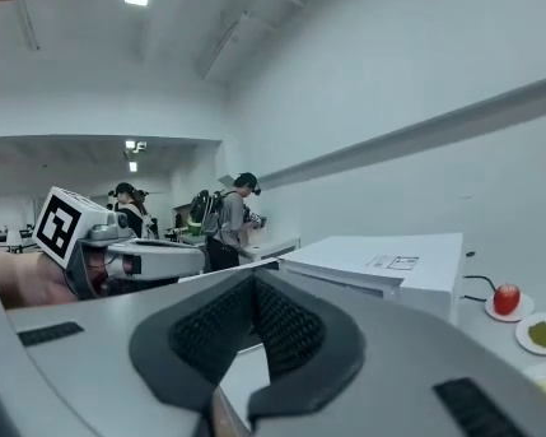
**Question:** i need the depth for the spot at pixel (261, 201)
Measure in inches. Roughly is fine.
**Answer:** approx. 101 in

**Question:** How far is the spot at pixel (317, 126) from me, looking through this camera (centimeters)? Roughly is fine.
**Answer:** approx. 148 cm

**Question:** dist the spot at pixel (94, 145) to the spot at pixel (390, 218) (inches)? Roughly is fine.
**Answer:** approx. 237 in

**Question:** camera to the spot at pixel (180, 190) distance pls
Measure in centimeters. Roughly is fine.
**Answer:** approx. 477 cm

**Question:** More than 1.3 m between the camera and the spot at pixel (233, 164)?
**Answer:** yes

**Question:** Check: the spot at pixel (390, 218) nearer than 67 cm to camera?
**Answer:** no

